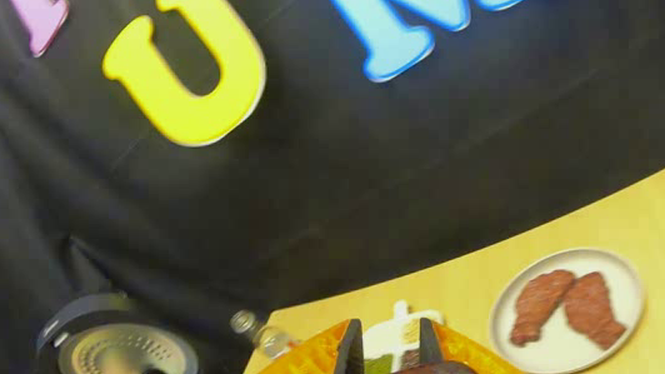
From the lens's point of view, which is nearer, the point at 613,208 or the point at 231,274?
the point at 613,208

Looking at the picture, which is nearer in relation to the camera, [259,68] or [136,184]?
[259,68]

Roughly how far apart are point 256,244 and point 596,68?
0.740 metres

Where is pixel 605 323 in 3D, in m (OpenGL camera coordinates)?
(0.300, -0.186, -0.353)

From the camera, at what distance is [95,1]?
632 millimetres

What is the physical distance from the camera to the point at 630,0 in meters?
0.428

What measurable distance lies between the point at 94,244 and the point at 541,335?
3.575 feet

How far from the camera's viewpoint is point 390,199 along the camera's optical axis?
27.14 inches

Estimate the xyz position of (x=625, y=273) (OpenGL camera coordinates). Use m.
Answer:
(0.353, -0.131, -0.386)

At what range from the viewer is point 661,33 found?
0.435 meters

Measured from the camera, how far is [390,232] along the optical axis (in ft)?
2.369

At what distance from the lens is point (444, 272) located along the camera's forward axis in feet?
2.198

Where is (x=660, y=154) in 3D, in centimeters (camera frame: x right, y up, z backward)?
(56.9, 5.4, -52.5)

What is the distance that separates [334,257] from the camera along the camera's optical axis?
78.8cm

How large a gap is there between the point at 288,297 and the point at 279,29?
644mm

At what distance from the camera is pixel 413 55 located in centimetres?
56.0

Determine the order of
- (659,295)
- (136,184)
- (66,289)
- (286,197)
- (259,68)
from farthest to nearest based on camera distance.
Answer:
(66,289), (136,184), (286,197), (259,68), (659,295)

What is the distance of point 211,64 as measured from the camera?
0.641 meters

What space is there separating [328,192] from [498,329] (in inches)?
15.40

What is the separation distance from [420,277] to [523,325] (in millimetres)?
271

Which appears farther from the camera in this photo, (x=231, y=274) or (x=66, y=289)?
(x=66, y=289)

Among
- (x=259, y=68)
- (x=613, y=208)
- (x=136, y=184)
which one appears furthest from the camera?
(x=136, y=184)

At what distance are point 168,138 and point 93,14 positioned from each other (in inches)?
13.76
